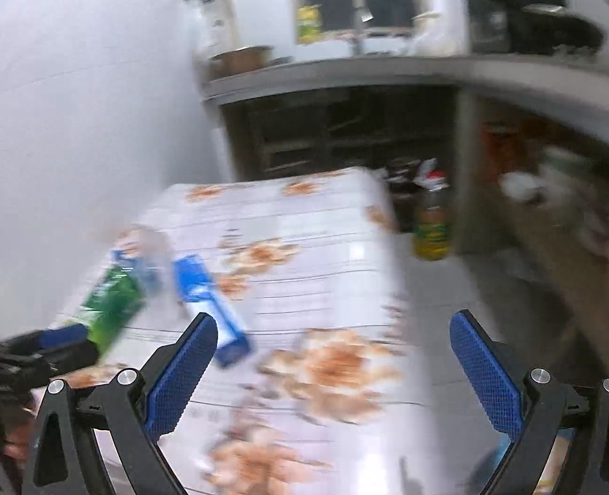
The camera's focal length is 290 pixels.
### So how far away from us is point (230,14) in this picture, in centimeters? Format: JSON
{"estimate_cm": 111}

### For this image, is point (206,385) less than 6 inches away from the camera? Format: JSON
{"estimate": false}

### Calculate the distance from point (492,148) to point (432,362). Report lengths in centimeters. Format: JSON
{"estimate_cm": 68}

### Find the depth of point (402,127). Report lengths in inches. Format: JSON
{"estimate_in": 50}

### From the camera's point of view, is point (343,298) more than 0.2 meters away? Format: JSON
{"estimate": true}

